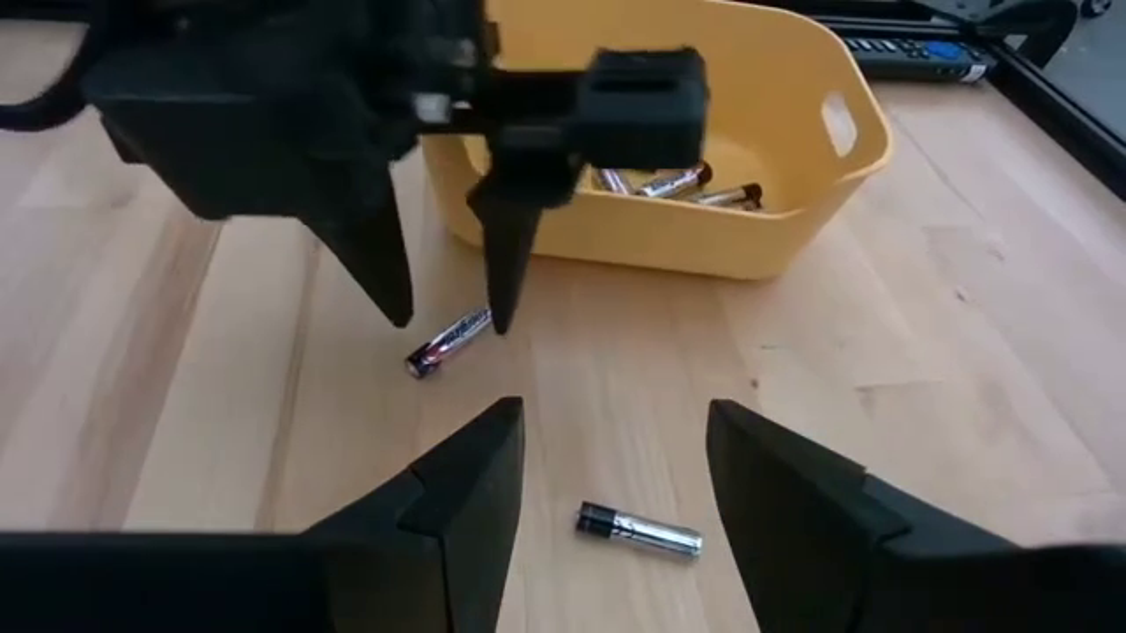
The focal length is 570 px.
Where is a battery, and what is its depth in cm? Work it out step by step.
Pixel: (604, 521)
Opposite edges: (580, 515), (701, 546)
Span in the image = √((701 - 580)² + (546 - 515)²) = 125 px
Physical span ≈ 4.3 cm
Depth = focal length × physical span / span in the image = 570 × 4.3 / 125 = 19.6 cm
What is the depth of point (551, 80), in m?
0.153
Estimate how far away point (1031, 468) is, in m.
0.231
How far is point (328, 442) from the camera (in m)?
0.208
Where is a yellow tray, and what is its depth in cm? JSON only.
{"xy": [799, 139], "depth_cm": 29.6}
